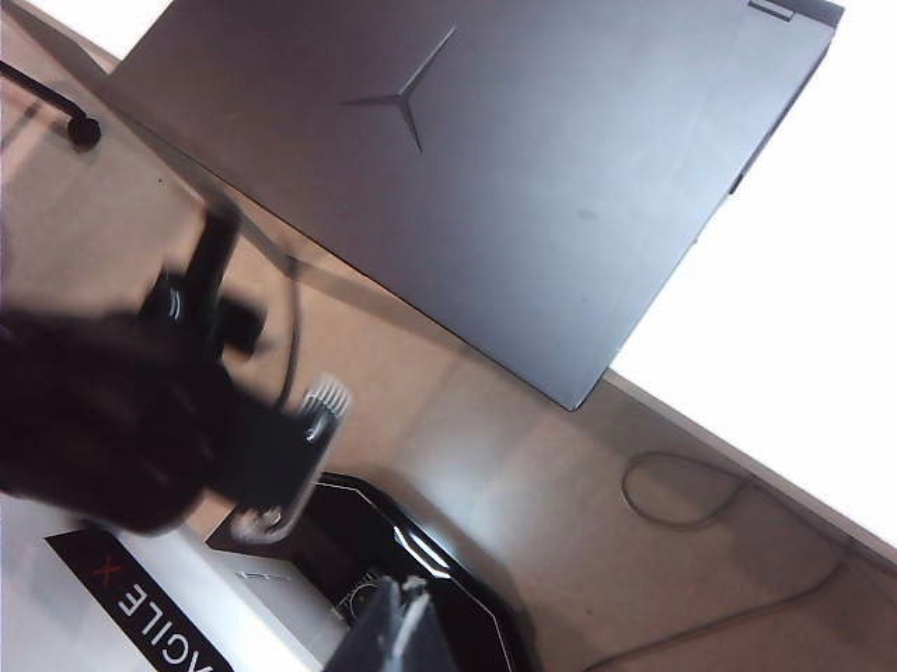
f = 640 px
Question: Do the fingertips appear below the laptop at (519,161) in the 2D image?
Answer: Yes.

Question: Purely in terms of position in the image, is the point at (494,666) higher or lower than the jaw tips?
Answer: The point at (494,666) is lower in the image.

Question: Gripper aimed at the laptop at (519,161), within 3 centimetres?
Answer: no

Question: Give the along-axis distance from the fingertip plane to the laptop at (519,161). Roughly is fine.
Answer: To be level with the laptop at (519,161), the gripper must still advance 28 centimetres.

